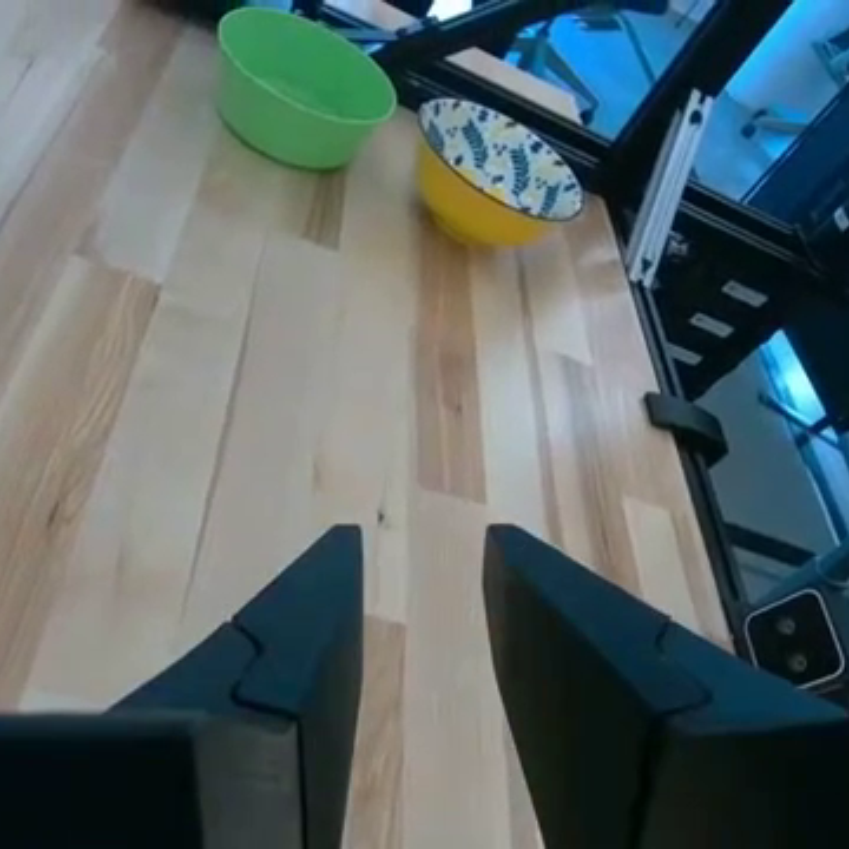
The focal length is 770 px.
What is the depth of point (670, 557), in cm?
40.9
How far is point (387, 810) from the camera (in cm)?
26.6
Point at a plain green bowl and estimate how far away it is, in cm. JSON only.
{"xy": [293, 104], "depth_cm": 44.4}
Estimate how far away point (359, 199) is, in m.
0.498
